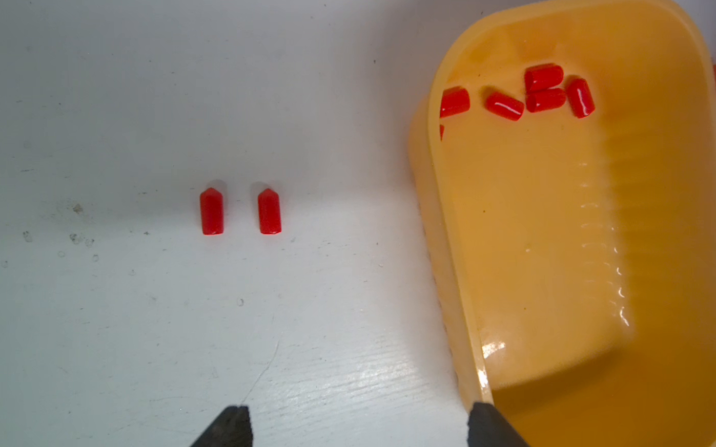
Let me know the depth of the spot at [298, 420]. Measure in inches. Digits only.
8.4
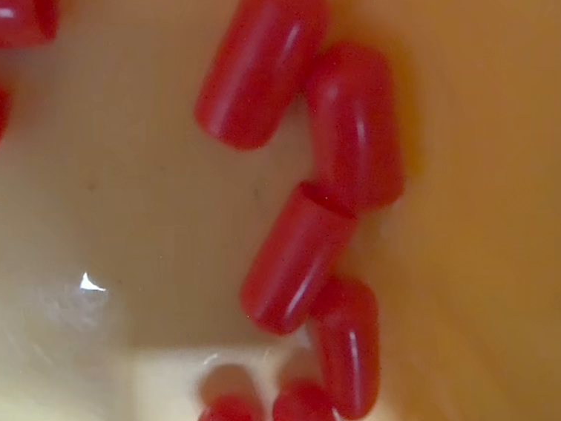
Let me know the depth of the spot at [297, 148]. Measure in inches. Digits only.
3.2
